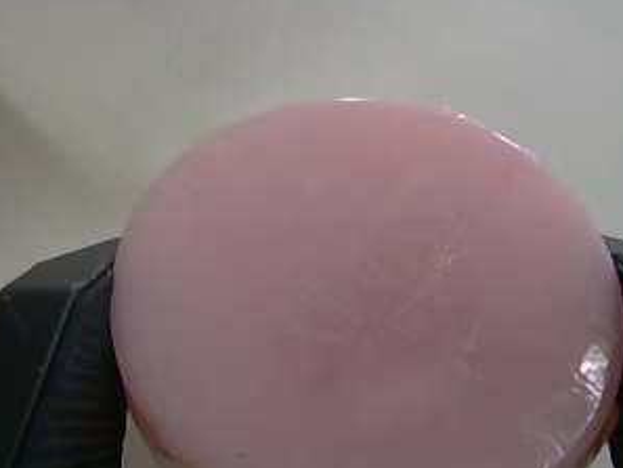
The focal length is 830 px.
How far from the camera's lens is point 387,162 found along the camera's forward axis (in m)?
0.094

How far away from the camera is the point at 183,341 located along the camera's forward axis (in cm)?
8.1

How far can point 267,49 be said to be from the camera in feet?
0.501

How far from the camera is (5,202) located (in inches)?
4.90

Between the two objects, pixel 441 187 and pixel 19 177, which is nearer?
pixel 441 187

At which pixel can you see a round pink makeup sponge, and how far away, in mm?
(368, 315), 84 mm

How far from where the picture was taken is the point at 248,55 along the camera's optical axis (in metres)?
0.151

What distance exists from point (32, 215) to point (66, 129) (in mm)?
20

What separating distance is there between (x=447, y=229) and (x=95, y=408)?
0.040m

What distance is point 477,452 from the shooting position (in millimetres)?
76

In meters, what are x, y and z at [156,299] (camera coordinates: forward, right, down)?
(0.084, -0.016, 0.006)

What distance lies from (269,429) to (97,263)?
0.027m

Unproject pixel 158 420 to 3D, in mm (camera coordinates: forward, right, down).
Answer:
(78, -14, 17)

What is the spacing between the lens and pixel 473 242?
0.088 m

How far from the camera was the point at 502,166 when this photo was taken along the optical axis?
9.4 cm

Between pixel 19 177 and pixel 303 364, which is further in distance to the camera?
pixel 19 177

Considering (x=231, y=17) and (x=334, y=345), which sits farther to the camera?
(x=231, y=17)
